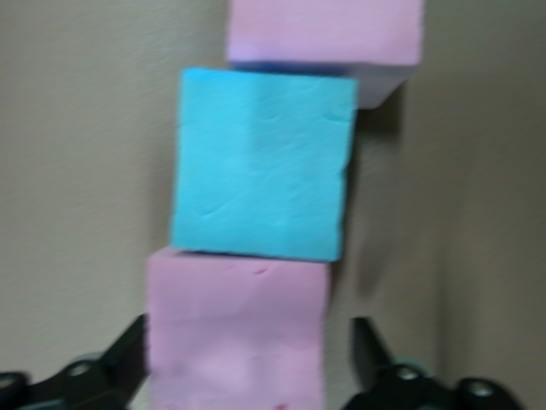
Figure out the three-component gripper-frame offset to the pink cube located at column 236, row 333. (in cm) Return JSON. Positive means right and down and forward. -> {"right_cm": -0.3, "down_cm": -2.3, "forward_cm": -4.8}
